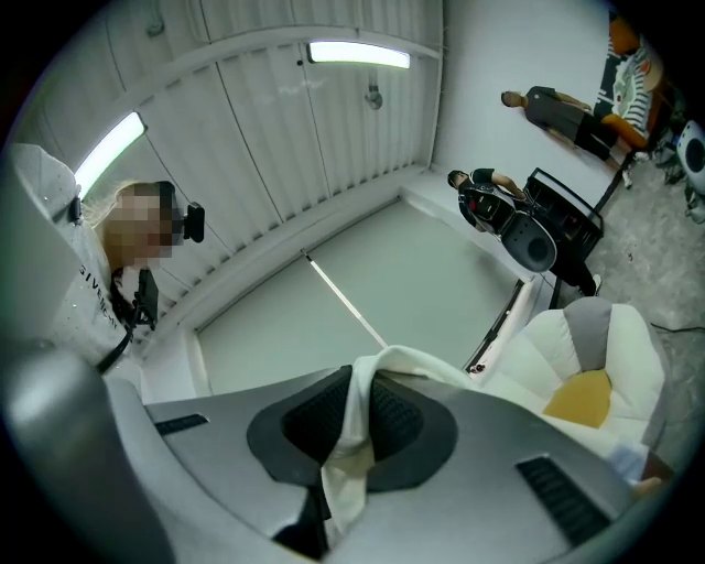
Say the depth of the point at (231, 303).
roughly 194.3 cm

